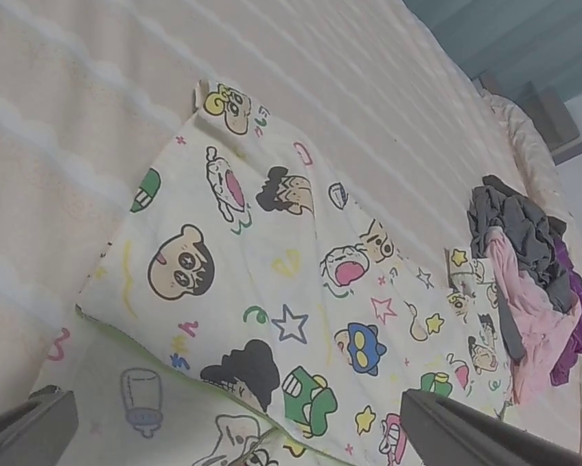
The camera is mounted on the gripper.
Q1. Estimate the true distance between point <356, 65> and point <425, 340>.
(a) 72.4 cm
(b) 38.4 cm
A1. (b) 38.4 cm

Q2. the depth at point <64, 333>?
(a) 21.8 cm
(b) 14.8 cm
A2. (b) 14.8 cm

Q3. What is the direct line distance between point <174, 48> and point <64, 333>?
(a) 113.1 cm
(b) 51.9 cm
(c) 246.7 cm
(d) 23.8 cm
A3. (d) 23.8 cm

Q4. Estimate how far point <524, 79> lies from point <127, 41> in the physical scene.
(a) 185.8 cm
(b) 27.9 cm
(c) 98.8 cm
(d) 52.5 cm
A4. (a) 185.8 cm

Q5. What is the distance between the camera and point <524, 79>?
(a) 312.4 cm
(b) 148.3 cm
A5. (b) 148.3 cm

